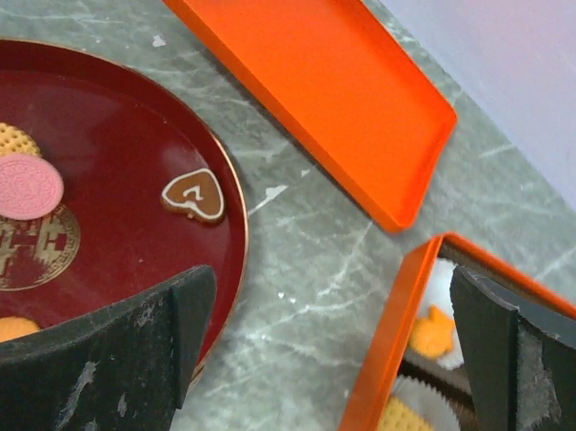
Scanning the image from right to left, would you reach the brown heart cookie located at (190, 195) after or before the gripper?
a. after
b. before
-> a
Which answer, right or left, is the true side of the gripper where the brown heart cookie sits in the camera view?
a. right
b. left
-> b
